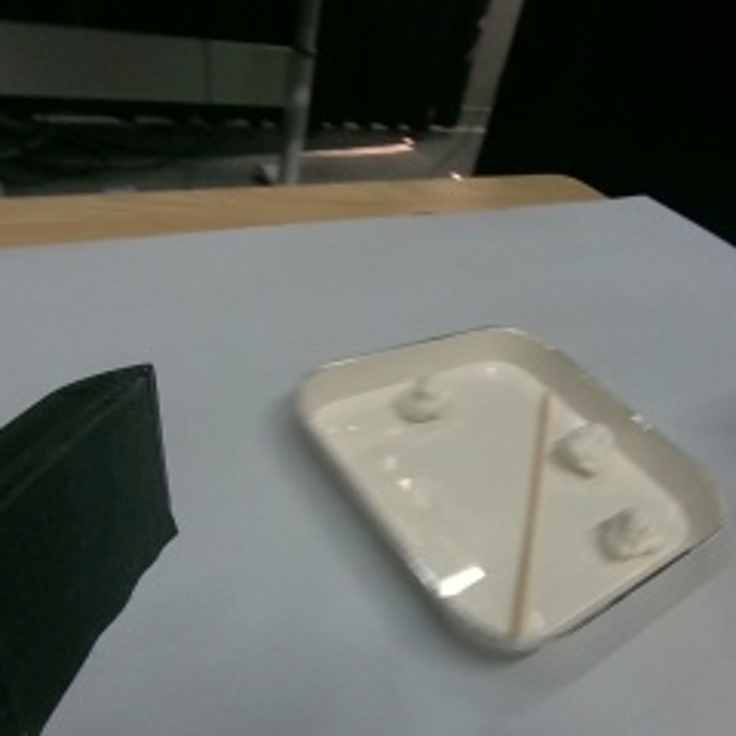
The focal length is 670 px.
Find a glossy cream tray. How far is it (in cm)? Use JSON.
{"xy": [535, 501], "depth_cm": 28.5}
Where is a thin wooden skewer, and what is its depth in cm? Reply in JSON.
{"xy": [544, 409], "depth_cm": 33.6}
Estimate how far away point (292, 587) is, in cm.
22.7
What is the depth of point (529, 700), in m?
0.21
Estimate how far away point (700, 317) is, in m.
0.47
